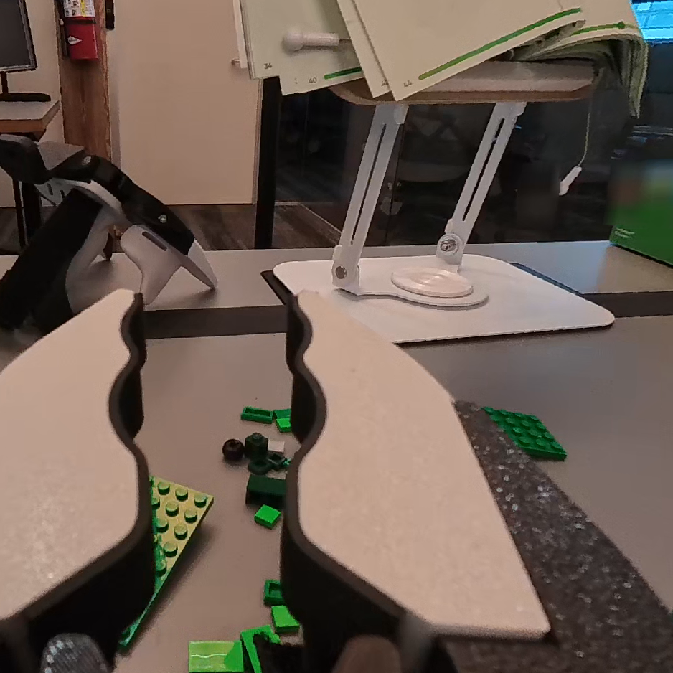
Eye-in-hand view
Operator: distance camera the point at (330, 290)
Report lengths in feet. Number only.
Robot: 1.5
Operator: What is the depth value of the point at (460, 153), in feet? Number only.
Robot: 11.2
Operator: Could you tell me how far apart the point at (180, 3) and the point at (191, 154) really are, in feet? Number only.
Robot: 2.8
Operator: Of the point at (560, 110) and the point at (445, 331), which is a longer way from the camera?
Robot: point at (560, 110)
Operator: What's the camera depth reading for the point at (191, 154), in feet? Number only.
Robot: 12.0
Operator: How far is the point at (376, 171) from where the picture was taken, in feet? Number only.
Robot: 1.3
